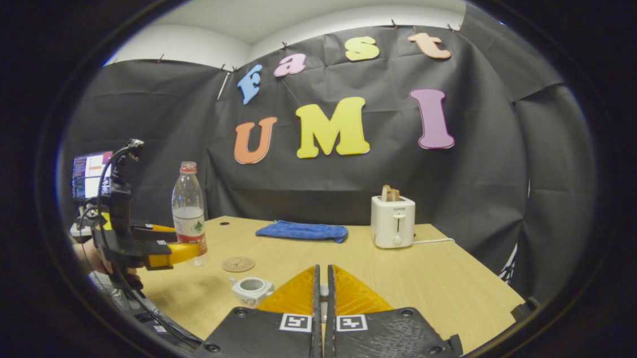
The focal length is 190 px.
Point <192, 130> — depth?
Approx. 1.043 meters
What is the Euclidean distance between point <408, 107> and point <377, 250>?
Approx. 0.637 meters
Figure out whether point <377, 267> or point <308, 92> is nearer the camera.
Point <377, 267>
